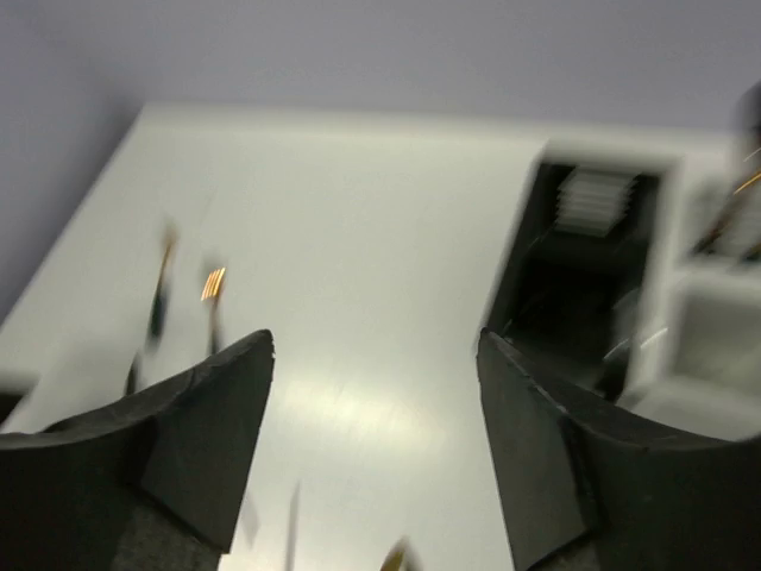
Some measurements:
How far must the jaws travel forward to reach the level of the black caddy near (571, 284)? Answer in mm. Looks like 184 mm.
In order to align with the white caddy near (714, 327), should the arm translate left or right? Looks like right.
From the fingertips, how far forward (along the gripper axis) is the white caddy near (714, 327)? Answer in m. About 0.130 m along the axis.
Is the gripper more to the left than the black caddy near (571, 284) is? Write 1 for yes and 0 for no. 1
